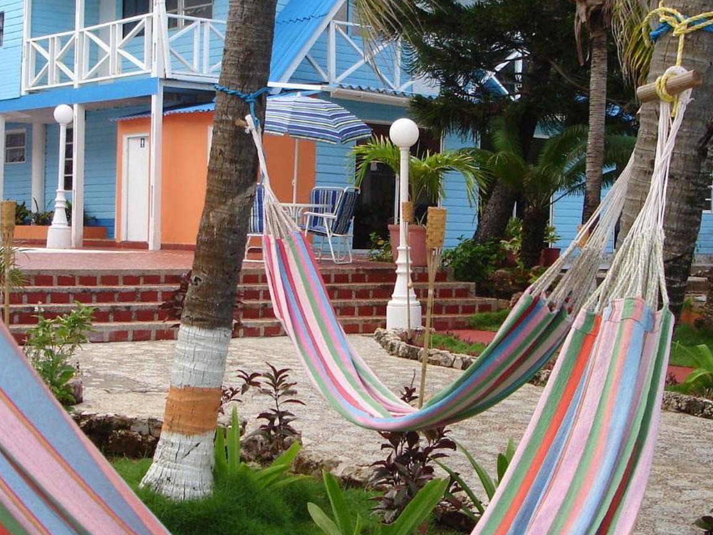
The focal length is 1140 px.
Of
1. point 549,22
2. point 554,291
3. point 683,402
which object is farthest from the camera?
point 549,22

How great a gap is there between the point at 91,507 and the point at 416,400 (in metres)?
4.13

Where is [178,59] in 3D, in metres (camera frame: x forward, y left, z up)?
(14.73, 2.32, 2.70)

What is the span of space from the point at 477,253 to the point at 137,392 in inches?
280

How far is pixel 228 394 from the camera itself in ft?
19.0

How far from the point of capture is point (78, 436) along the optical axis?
194 centimetres

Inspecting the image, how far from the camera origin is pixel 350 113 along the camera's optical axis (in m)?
13.8

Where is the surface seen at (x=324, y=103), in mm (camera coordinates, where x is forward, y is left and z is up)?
(12901, 366, 1865)

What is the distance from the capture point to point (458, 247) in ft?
44.8

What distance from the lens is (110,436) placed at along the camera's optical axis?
229 inches

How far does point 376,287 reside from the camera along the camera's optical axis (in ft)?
41.0

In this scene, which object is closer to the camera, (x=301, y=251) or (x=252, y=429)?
(x=301, y=251)

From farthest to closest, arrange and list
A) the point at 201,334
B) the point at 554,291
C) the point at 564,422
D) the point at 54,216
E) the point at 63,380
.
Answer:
1. the point at 54,216
2. the point at 63,380
3. the point at 201,334
4. the point at 554,291
5. the point at 564,422

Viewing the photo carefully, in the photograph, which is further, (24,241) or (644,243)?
(24,241)

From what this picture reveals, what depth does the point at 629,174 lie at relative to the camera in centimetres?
302

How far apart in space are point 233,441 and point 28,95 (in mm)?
13312

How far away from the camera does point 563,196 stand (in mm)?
14442

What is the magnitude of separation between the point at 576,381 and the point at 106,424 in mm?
3671

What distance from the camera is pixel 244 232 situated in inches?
174

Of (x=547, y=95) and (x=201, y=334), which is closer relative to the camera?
(x=201, y=334)

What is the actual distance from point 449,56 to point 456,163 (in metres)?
1.56

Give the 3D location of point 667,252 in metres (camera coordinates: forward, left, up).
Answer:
(3.06, -0.83, 0.04)

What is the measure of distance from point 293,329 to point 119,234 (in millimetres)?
13023
